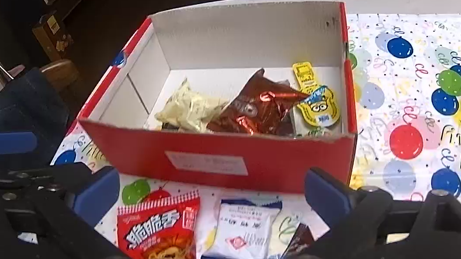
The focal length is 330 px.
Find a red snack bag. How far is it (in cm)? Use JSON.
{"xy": [156, 230], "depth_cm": 30.8}
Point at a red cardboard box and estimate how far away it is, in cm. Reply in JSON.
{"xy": [216, 47], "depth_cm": 48.2}
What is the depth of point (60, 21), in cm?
225.4
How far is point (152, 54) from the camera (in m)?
0.48
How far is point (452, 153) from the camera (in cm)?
29.6
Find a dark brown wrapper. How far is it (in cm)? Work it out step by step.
Location: (260, 106)
Edges: (239, 94), (276, 129)
Span in pixels = sqrt((276 - 239)^2 + (129 - 94)^2) = 51 px
Physical span ≈ 5.6 cm
Depth = focal length * physical span / span in pixels = 330 * 5.6 / 51 = 36.2 cm
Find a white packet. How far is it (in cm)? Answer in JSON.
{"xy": [243, 232], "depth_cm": 29.6}
